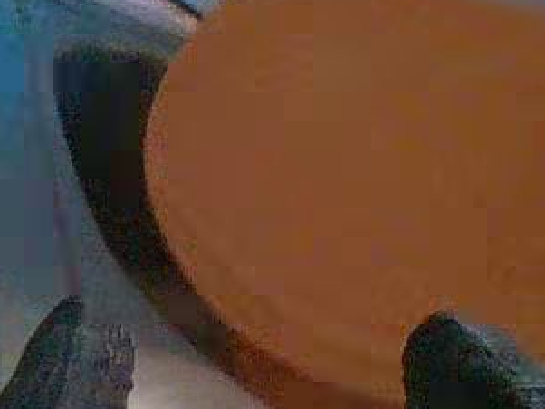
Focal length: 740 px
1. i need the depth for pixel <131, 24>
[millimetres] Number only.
441
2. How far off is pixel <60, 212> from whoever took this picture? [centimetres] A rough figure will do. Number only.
20
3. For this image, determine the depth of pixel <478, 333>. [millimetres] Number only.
91
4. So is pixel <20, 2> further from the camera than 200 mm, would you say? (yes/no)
yes
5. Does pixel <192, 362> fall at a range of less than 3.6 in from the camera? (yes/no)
no
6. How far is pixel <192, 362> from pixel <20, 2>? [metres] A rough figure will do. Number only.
0.28
